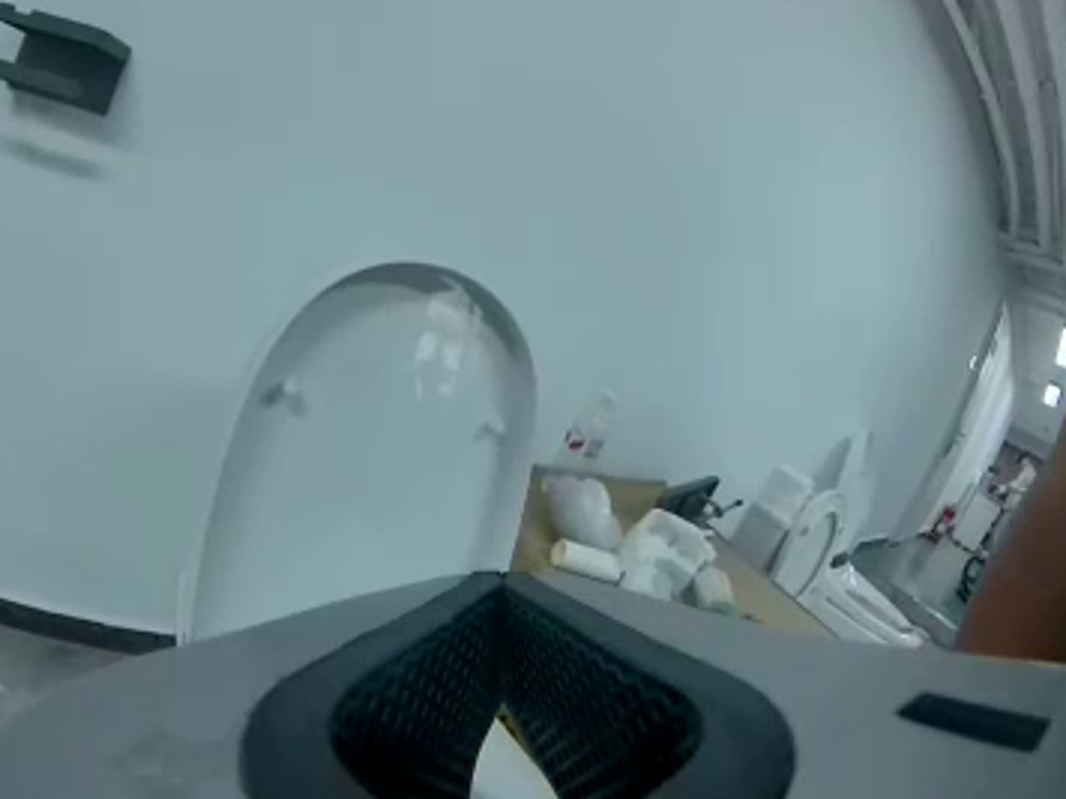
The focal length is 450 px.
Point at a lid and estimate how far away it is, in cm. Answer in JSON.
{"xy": [375, 441], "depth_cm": 49.1}
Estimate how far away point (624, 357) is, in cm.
87.4
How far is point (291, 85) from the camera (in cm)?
53.2
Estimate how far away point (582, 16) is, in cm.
62.8
